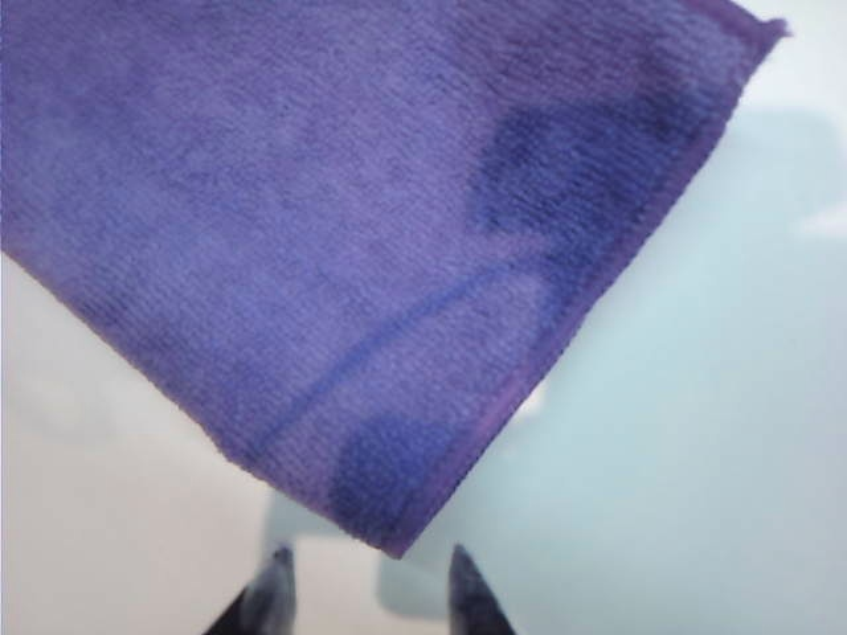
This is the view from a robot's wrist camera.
Q1. Left or right of the claw is the cloth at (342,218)? Answer in a sentence.
A1. It's left for the cloth.

Q2. Need the vertical delta between the gripper's pointing axis and the cloth in gripper coordinates. Tell me briefly.
A2. A correction of 0.9 inches up.

Q3. Estimate how much forward motion is left before the fingertips draw level with the cloth. Tell me briefly.
A3. 3.3 inches forward.

